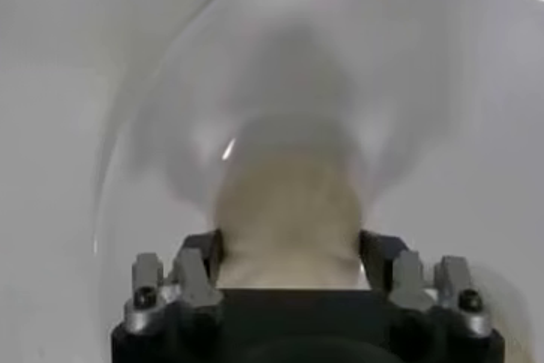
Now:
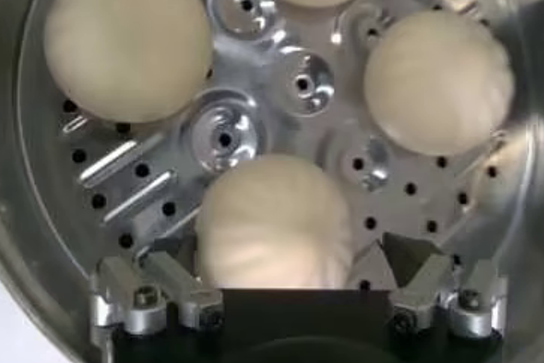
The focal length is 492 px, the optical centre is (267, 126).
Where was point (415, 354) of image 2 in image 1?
on the gripper
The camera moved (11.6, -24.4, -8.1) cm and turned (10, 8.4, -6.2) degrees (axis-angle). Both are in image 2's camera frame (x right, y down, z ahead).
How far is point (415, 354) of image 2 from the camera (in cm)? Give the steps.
In image 1: it moves with the camera, so can't triangulate
Depth ~ 13.5 cm
